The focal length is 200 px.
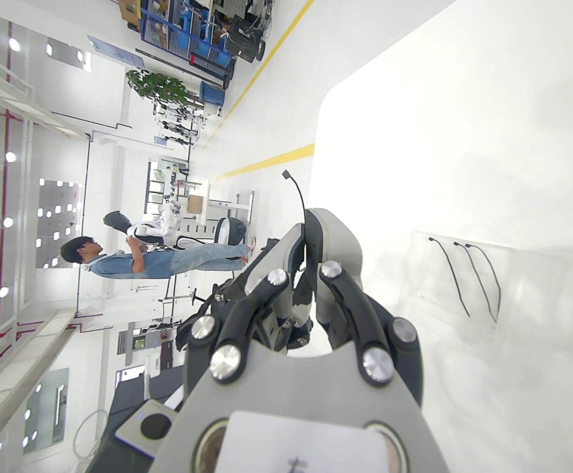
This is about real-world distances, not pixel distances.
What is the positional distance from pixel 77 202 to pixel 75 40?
3366 mm

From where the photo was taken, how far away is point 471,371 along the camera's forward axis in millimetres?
214

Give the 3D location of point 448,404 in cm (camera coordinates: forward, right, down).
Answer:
(22.7, 16.5, 20.9)

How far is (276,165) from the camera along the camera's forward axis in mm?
2230

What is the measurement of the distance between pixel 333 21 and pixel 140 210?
19.967ft

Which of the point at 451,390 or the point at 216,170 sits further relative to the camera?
the point at 216,170

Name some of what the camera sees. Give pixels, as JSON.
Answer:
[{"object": "spare zip ties", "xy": [474, 273]}, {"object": "clear tray", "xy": [427, 277]}, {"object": "zip tie", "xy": [297, 189]}]

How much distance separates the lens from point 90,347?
15.178 ft

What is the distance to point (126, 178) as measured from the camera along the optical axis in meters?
5.253

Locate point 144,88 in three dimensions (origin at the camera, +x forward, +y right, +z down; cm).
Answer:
(438.7, -349.9, -290.9)

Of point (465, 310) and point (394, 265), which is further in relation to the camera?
point (394, 265)

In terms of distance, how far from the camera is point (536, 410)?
0.569 ft

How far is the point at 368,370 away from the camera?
0.055 metres

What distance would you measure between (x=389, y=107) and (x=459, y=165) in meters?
0.157

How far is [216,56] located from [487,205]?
18.704 ft

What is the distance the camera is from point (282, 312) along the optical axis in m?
0.090

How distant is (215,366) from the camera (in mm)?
57

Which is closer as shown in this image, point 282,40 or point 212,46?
point 282,40
